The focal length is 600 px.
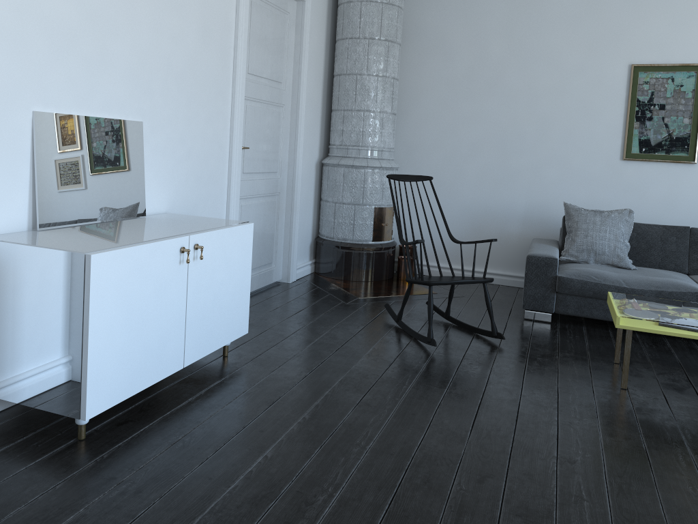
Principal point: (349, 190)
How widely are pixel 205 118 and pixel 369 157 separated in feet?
6.25

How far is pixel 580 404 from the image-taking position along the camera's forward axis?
291cm

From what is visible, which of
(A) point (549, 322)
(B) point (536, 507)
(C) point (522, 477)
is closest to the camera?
(B) point (536, 507)

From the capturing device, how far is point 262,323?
391 centimetres

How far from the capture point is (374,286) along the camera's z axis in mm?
5140

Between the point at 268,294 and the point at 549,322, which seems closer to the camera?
the point at 549,322

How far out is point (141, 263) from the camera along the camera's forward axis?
2.40 meters

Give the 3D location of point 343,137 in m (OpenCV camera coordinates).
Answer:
(-0.05, -0.47, 5.36)

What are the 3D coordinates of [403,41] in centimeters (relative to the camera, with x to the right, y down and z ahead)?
(52, -142, 576)

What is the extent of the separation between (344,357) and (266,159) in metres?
1.86

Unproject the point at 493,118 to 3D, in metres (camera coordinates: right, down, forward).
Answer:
(1.32, -0.66, 5.52)

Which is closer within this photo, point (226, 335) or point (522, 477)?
point (522, 477)

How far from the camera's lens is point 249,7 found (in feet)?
13.9

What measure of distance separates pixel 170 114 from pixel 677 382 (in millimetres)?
3184

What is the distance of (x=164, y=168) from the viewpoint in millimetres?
3396

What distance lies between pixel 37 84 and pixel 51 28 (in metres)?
0.26

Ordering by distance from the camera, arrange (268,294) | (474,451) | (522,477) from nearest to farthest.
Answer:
(522,477)
(474,451)
(268,294)

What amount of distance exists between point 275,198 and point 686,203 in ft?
11.2

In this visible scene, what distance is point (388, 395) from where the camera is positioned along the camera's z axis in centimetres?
287

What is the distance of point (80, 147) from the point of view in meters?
2.76

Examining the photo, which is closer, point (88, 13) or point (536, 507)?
point (536, 507)

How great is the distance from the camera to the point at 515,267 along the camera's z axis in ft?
18.1

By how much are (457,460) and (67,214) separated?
1951 millimetres
